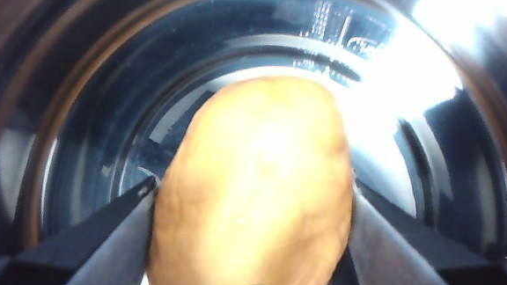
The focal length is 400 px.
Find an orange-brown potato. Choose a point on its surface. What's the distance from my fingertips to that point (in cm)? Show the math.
Where the fingertips would meet: at (250, 187), depth ≈ 13.4 cm
Orange-brown potato: at (257, 146), depth ≈ 10.3 cm
Ahead = object depth - fingertip depth = 10.3 - 13.4 = -3.1 cm
Right of the fingertips ≈ 0.2 cm
Down from the fingertips ≈ -1.7 cm
Total distance = sqrt(ahead^2 + right^2 + down^2) = sqrt((-3.1)^2 + 0.2^2 + (-1.7)^2) = 3.5 cm
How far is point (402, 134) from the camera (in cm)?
16.6
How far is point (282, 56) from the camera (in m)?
0.176
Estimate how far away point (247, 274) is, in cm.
9.1
